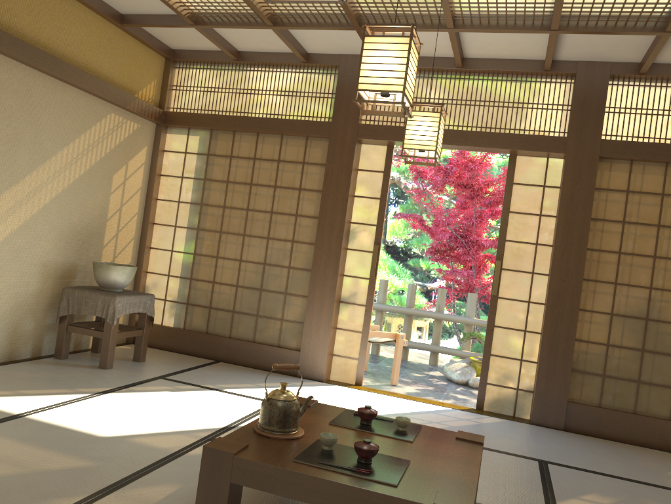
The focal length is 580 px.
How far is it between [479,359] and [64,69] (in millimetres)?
5262

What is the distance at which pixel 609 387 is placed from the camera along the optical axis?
184 inches

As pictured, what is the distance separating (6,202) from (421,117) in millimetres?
3067

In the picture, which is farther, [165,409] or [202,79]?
[202,79]

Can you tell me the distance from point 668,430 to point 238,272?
3873 millimetres

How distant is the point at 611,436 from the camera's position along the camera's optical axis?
4.60 metres

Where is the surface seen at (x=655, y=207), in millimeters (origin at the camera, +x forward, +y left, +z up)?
(4636, -2554, 358)

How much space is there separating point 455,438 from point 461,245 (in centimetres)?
545

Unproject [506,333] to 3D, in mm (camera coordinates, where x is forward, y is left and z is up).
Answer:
(5013, -1478, -698)

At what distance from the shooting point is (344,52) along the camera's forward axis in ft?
17.4

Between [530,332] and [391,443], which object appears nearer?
[391,443]

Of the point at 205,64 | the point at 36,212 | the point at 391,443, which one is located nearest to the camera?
the point at 391,443

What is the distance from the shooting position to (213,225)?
18.8ft

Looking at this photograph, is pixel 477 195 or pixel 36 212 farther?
pixel 477 195

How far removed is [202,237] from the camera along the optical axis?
18.9ft

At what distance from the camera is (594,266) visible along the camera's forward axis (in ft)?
15.6

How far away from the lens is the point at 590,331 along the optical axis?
472cm

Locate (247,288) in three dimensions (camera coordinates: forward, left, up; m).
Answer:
(5.60, 0.85, -0.35)

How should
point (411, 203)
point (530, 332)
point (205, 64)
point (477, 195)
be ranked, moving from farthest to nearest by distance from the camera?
point (411, 203), point (477, 195), point (205, 64), point (530, 332)

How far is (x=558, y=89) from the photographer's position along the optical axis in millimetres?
4887

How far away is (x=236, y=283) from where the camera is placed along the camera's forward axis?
5.64 meters

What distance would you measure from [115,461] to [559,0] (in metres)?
3.67

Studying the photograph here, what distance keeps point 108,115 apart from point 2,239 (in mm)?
1518
